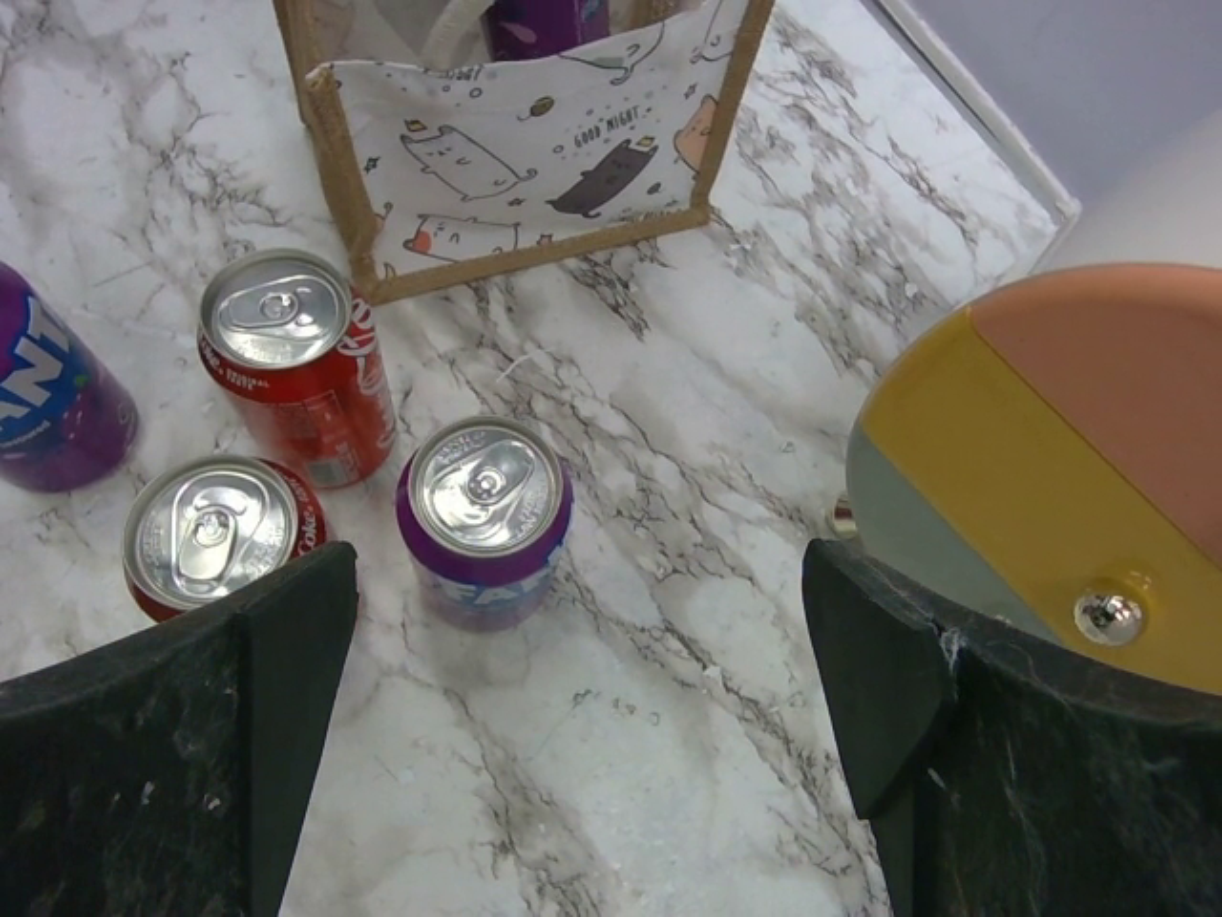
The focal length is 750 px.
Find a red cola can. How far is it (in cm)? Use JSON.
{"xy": [287, 329], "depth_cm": 27.7}
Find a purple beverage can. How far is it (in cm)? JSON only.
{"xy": [485, 488], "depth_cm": 26.6}
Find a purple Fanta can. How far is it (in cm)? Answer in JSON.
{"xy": [65, 411], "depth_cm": 30.9}
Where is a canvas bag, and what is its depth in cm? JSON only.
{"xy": [482, 170], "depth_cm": 37.0}
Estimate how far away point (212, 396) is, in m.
0.381
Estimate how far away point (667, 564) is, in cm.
38.5
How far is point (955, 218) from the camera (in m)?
0.515
